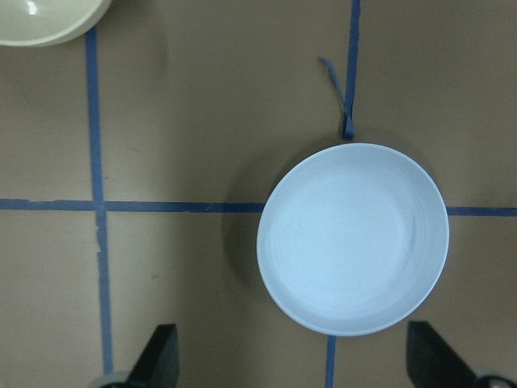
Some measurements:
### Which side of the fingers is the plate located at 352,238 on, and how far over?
Roughly 9.8cm right for the plate located at 352,238.

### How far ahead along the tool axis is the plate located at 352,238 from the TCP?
Approx. 28.8cm.

